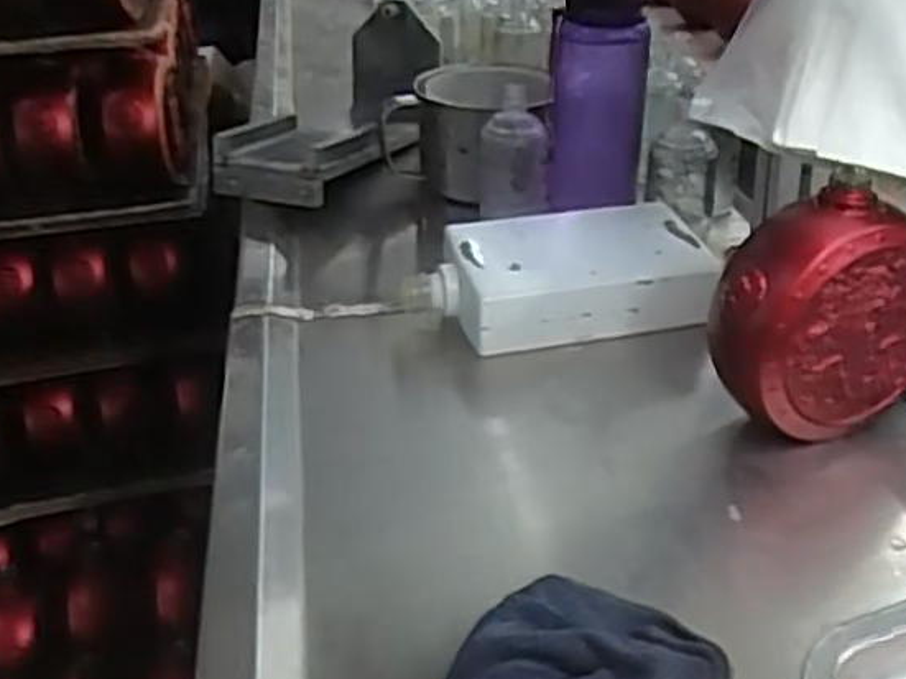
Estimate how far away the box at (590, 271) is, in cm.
71.6
